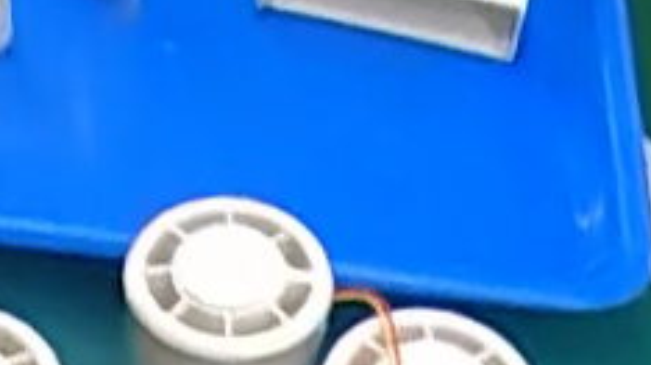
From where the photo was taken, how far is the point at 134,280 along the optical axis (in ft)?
1.400

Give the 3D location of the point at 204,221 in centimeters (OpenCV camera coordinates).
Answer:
(-3.5, 1.1, 44.2)

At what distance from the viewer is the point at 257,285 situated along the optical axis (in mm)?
429

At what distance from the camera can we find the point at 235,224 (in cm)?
44.2

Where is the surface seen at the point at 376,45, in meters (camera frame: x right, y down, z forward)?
(0.019, -0.052, 0.595)

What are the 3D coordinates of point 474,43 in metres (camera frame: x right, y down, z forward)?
(0.056, -0.052, 0.591)

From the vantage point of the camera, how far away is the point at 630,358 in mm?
484

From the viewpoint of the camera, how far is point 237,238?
0.441 m

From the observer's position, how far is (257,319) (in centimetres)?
42.0

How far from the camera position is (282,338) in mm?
420

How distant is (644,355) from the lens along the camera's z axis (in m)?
0.483

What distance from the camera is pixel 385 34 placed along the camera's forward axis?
0.592 meters
